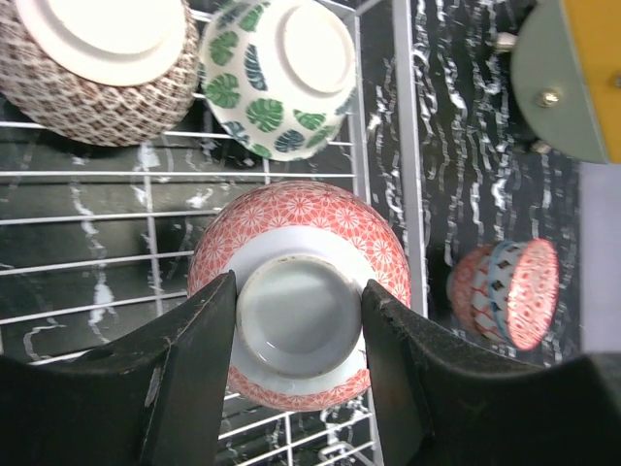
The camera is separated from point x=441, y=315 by 45.2 centimeters.
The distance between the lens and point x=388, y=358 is 10.0 centimeters.
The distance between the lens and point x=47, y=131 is 24.5 centimeters.
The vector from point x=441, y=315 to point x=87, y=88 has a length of 41.6 centimeters.
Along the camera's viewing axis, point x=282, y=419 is 34.2 centimeters out.
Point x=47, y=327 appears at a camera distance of 24.7 centimeters.
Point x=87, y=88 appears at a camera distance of 18.0 centimeters.
